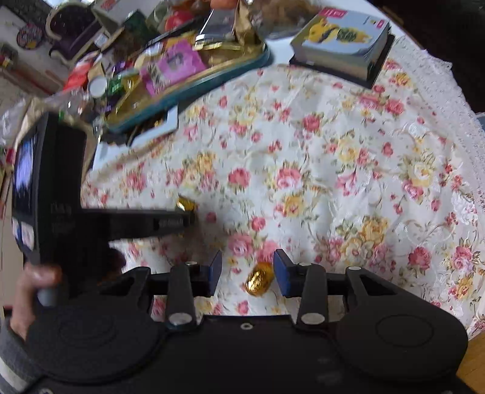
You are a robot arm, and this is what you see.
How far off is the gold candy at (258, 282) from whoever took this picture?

213 millimetres

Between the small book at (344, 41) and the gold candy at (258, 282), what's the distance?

307 millimetres

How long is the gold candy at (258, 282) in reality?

37 millimetres

